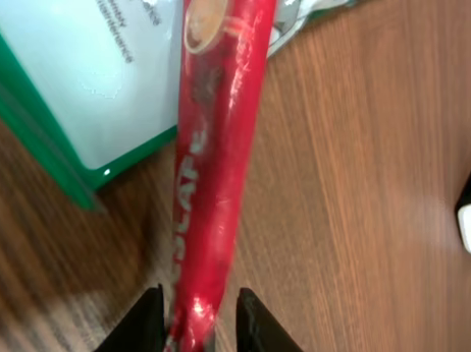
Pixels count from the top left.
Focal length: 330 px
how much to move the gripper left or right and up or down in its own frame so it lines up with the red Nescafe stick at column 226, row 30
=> Right by 0.6 cm / up by 7.1 cm
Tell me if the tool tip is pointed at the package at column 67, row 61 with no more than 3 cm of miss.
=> No
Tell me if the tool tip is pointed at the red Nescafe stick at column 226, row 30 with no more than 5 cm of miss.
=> No
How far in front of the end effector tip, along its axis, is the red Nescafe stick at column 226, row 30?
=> ~0.8 cm
